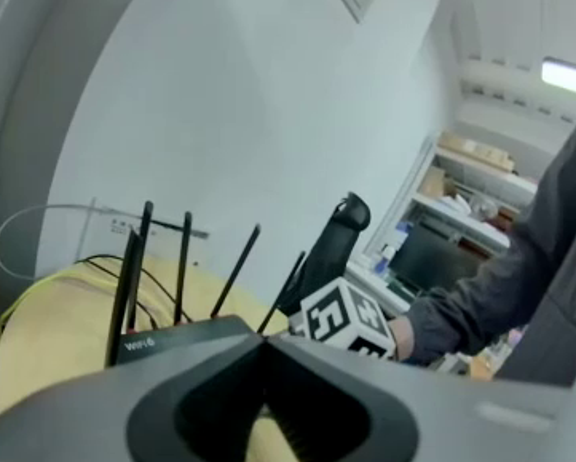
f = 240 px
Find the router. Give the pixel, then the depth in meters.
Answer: <179, 336>, 0.310 m
